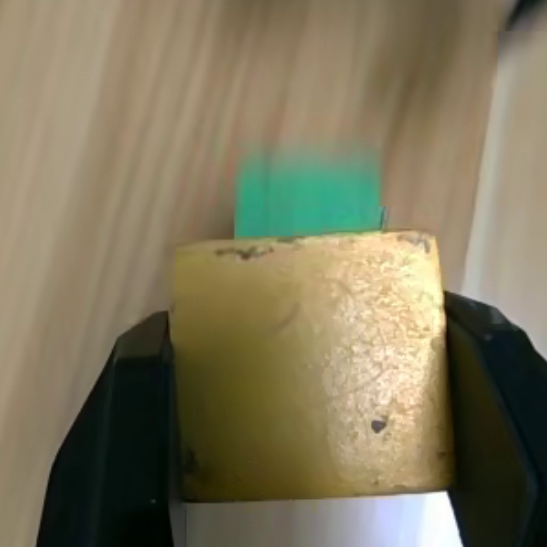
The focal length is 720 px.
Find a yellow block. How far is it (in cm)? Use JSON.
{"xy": [308, 339], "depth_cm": 11.0}
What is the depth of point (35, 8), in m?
0.33
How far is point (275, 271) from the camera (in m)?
0.11
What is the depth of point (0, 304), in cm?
29.3
